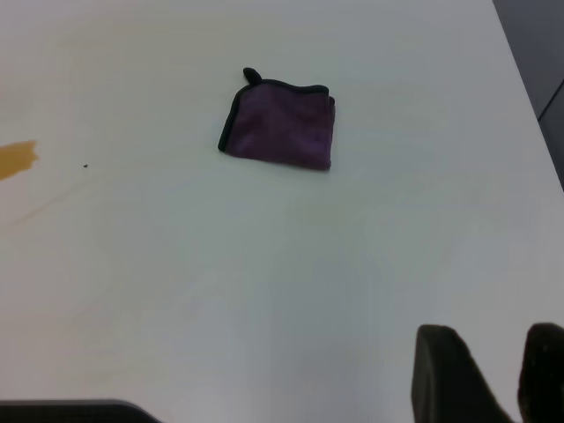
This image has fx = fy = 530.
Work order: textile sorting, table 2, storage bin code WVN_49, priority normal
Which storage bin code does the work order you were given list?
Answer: WVN_49
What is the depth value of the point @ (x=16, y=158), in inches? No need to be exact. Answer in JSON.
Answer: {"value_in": 23}
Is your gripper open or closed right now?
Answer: Open
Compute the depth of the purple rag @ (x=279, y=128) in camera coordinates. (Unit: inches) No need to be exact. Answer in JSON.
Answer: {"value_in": 23}
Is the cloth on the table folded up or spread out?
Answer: Folded up
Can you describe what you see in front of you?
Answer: A dark purple cloth with black edging lies on a mostly bare white tabletop that has a brownish patch at the left, with black gripper fingers in the lower right corner.
